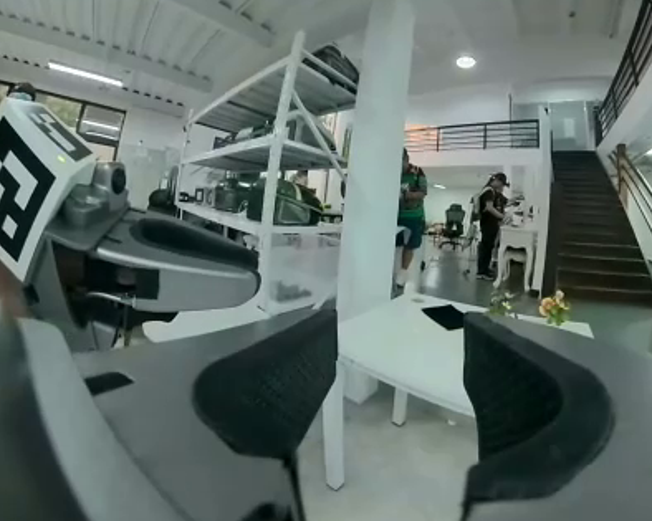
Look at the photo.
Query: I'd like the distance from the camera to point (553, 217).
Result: 190.2 cm
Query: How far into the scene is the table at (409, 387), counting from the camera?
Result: 59.4 cm
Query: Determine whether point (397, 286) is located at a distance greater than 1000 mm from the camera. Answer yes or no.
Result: yes
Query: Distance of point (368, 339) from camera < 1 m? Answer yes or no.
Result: yes
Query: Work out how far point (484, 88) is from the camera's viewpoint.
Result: 472.4 cm
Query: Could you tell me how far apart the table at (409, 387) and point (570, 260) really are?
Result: 314.7 cm
